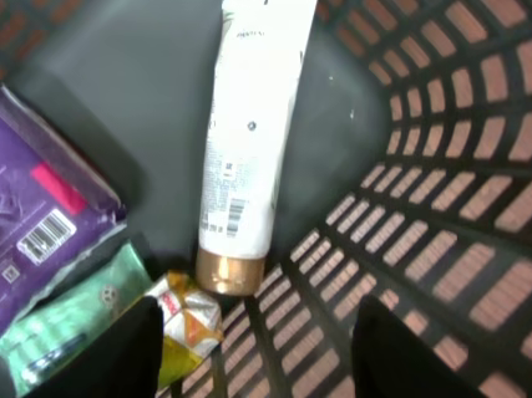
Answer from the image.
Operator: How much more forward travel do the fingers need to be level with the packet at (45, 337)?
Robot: Approx. 12.9 cm
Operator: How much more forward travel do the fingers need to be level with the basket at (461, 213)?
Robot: Approx. 8.6 cm
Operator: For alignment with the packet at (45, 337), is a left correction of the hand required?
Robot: Yes
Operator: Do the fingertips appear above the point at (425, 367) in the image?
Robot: Yes
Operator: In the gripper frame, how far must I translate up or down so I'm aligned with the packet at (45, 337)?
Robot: Down: 15.1 cm
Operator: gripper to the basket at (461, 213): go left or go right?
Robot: Right
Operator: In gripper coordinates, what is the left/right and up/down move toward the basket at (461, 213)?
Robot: Right: 9.6 cm / down: 2.3 cm
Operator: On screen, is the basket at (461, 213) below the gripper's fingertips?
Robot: No
